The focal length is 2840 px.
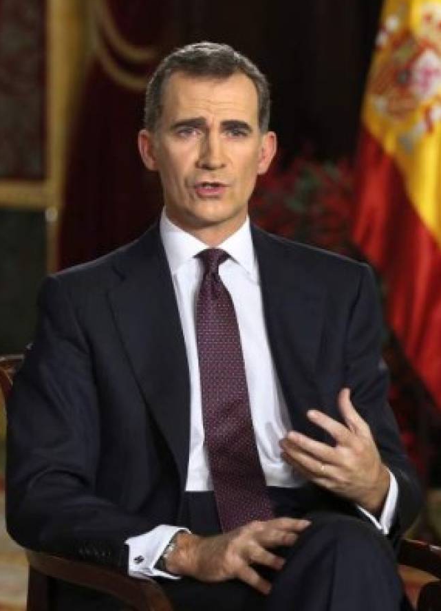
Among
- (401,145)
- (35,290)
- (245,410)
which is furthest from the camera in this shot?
(35,290)

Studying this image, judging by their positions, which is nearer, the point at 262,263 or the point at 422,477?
the point at 262,263

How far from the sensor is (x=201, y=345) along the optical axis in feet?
18.1

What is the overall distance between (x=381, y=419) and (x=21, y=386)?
721 mm

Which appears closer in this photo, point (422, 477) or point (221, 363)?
point (221, 363)

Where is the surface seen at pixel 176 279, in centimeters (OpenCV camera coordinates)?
(-9, -5, 568)

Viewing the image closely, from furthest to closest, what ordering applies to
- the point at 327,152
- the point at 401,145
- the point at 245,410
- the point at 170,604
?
the point at 327,152
the point at 401,145
the point at 245,410
the point at 170,604

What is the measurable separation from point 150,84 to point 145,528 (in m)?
1.06

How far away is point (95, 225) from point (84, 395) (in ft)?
29.3

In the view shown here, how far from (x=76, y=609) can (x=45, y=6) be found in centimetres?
1000

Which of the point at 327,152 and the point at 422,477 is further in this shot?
the point at 327,152

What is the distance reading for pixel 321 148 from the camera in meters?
12.9

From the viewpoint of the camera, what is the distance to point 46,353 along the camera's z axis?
5328mm

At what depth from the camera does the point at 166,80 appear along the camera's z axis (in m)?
5.51

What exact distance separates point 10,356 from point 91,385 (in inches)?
27.5

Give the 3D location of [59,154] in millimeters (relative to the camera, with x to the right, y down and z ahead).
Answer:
(-851, -798, 14992)

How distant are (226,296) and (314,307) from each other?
20cm

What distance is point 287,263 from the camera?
5.77 metres

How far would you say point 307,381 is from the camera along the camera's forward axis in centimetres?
548

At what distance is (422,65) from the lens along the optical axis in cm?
966

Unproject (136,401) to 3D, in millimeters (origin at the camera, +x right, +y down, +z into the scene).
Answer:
(-158, 181, 5340)

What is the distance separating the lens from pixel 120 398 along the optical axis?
17.4 ft

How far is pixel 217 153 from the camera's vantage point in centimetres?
543
